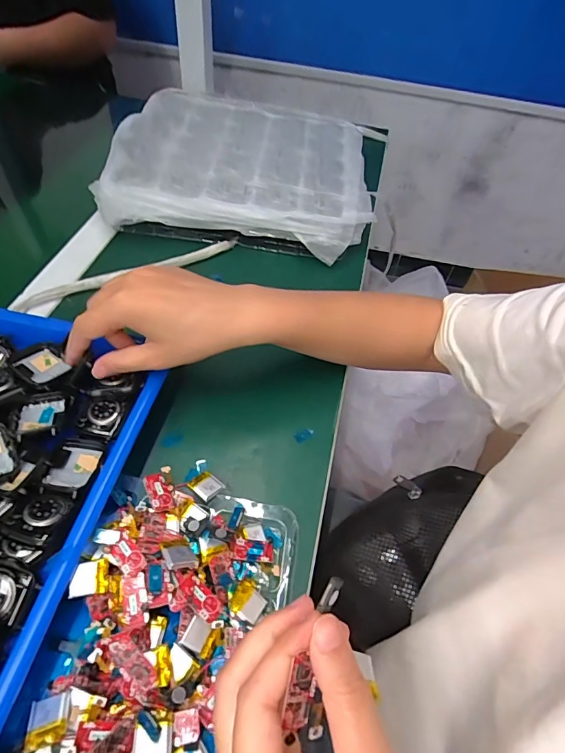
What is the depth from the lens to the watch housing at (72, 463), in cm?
29.7
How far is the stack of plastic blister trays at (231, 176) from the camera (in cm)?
51.8
